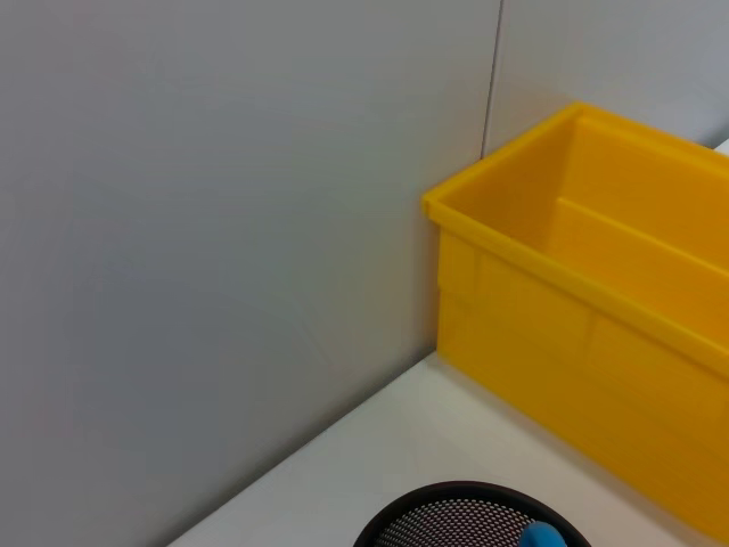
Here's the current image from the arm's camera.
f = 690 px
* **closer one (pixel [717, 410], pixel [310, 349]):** pixel [717, 410]
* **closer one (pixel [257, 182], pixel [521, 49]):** pixel [257, 182]
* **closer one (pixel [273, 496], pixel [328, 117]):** pixel [328, 117]
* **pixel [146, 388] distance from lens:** 278 mm
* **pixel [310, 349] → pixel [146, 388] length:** 90 mm
